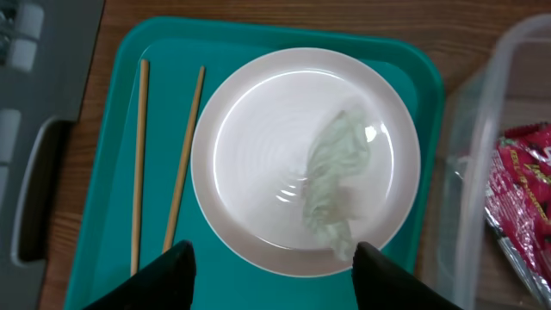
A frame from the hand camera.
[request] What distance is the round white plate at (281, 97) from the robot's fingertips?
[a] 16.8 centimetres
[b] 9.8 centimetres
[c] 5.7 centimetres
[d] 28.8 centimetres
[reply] [a] 16.8 centimetres
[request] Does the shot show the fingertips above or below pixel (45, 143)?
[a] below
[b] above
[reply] [a] below
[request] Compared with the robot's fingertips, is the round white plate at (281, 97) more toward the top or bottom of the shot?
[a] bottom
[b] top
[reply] [b] top
